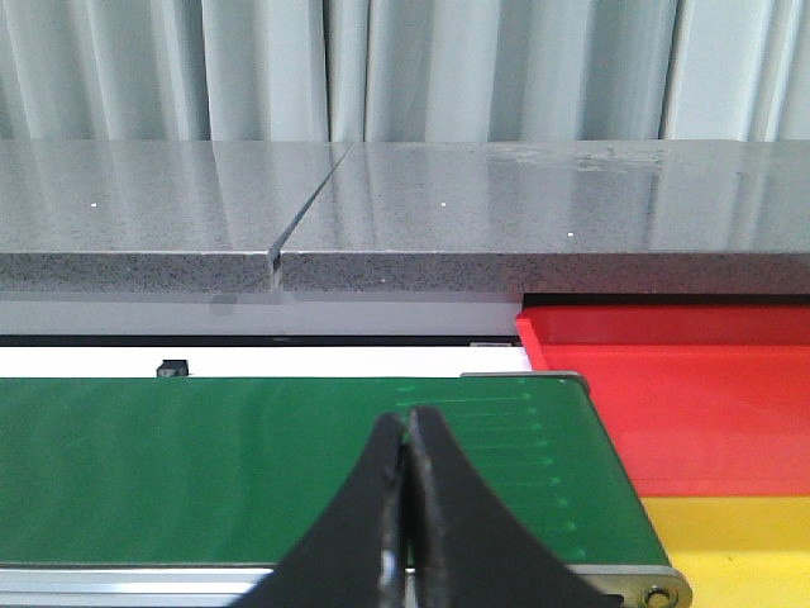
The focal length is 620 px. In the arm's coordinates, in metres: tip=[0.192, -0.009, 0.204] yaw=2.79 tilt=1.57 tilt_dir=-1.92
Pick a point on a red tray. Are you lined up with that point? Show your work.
Red tray: pixel (685, 407)
Going straight down, the gripper lands: below the picture
Offset right in the picture ≈ 0.206 m
Offset up in the picture ≈ 0.326 m
Picture right, in the arm's axes = (cos(yaw), sin(yaw)) = (cos(2.79), sin(2.79)) = (-0.939, 0.344)
Picture up, in the arm's axes = (-sin(yaw), cos(yaw)) = (-0.344, -0.939)
Move = offset right × picture right + offset up × picture up = 0.206 × (-0.939, 0.344) + 0.326 × (-0.344, -0.939) = (-0.306, -0.235) m
Target = tip + move = (0.192, -0.009) + (-0.306, -0.235) = (-0.114, -0.244) m
Distance to move = √((-0.306)² + (-0.235)²) = 0.386 m
Lined up (within 0.02 m)? 0.386 ≥ 0.02, so no
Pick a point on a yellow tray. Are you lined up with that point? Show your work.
Yellow tray: pixel (747, 544)
Going straight down, the gripper lands: below the picture
Offset right in the picture ≈ 0.180 m
Offset up in the picture ≈ 0.178 m
Picture right, in the arm's axes = (cos(yaw), sin(yaw)) = (cos(2.79), sin(2.79)) = (-0.939, 0.344)
Picture up, in the arm's axes = (-sin(yaw), cos(yaw)) = (-0.344, -0.939)
Move = offset right × picture right + offset up × picture up = 0.180 × (-0.939, 0.344) + 0.178 × (-0.344, -0.939) = (-0.230, -0.105) m
Target = tip + move = (0.192, -0.009) + (-0.230, -0.105) = (-0.038, -0.114) m
Distance to move = √((-0.230)² + (-0.105)²) = 0.253 m
Lined up (within 0.02 m)? 0.253 ≥ 0.02, so no
